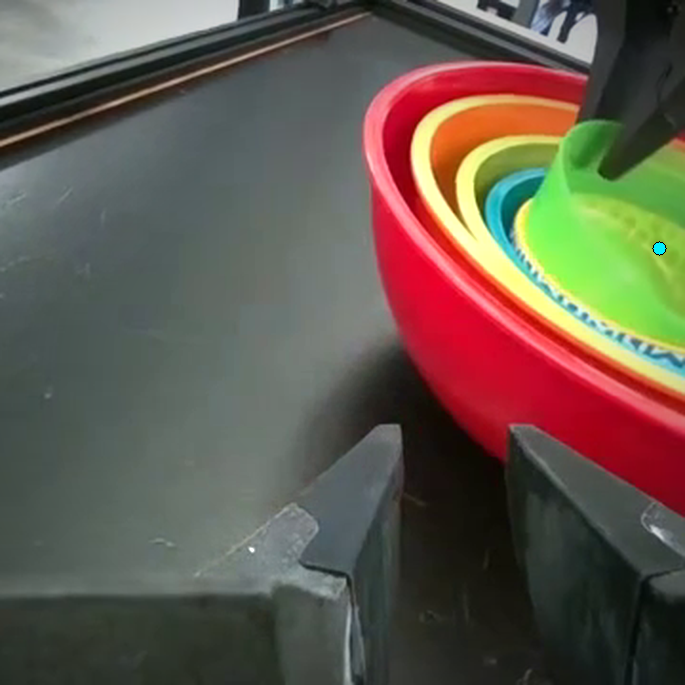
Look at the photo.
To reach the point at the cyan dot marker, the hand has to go right.
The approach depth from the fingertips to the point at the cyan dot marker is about 19.0 centimetres.
